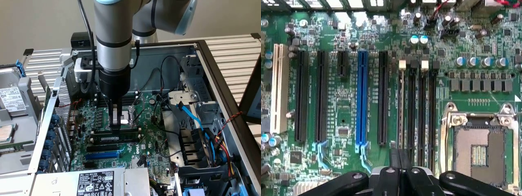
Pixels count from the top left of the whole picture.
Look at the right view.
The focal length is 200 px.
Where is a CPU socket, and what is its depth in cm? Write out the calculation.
Location: (482, 147)
Endpoints: (440, 147), (518, 148)
Size in pixels = √((518 − 440)² + (148 − 147)²) = 78 px
Actual size ≈ 7.7 cm
Depth = focal length × actual size / size in pixels = 200 × 7.7 / 78 = 19.7 cm
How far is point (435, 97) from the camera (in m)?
0.197
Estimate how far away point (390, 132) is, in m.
0.199
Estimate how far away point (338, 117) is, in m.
0.202
